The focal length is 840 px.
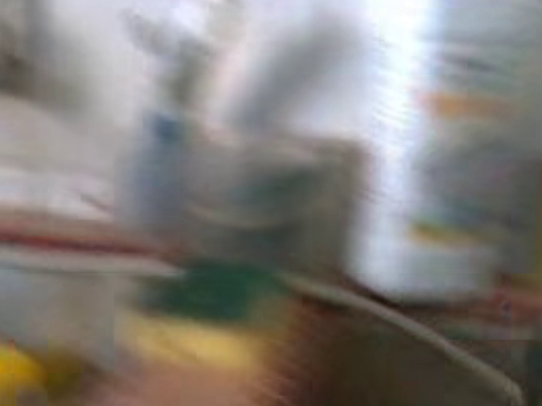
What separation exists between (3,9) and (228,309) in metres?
0.325

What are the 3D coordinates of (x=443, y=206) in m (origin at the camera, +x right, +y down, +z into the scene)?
(0.100, 0.003, 0.509)

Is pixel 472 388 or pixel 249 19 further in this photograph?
pixel 249 19

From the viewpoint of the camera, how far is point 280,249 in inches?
19.81

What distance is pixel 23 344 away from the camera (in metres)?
0.584

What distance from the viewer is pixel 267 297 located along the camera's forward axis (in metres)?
0.438

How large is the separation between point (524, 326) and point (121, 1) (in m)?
0.353

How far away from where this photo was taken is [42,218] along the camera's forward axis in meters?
0.633

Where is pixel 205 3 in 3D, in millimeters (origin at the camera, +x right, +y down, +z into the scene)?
(-41, -119, 518)

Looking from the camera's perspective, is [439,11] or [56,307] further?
[56,307]

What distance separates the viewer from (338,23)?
0.584 m

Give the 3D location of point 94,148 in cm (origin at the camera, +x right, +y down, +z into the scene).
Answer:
(-13.7, -4.2, 63.7)

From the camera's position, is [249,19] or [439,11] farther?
[249,19]

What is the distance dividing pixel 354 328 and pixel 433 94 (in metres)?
0.143

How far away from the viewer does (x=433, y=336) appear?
50.6 centimetres

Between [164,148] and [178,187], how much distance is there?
0.093 ft

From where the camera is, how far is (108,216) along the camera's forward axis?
59.0cm

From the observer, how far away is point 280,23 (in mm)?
591

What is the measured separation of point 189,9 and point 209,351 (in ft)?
0.738

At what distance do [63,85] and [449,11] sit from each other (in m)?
0.296

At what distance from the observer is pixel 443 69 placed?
0.486 m
